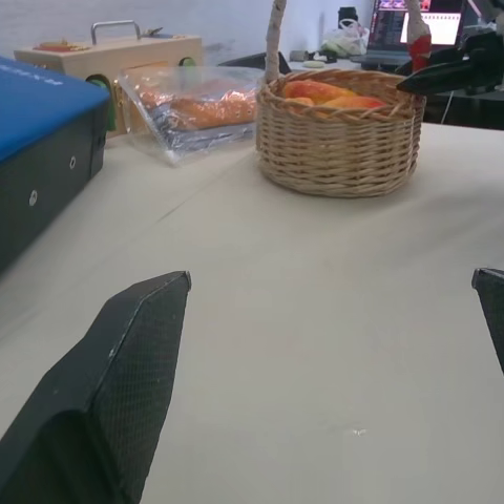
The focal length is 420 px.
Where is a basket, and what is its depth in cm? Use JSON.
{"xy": [339, 148], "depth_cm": 42.3}
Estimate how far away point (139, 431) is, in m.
0.07
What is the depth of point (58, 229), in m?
0.40
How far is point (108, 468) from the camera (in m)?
0.06
